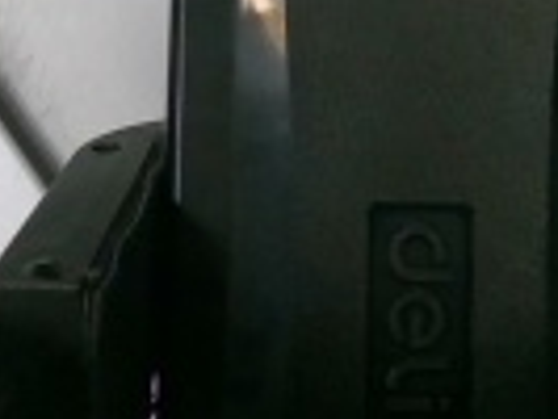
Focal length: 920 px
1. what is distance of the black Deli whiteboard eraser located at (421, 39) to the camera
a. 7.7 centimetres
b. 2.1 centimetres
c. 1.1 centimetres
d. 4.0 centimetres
a. 7.7 centimetres
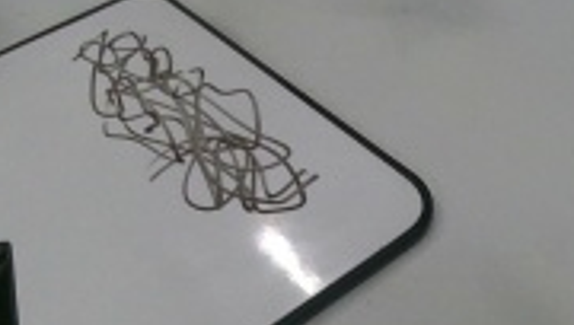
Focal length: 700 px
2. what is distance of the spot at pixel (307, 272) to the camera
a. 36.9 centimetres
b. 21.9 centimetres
b. 21.9 centimetres
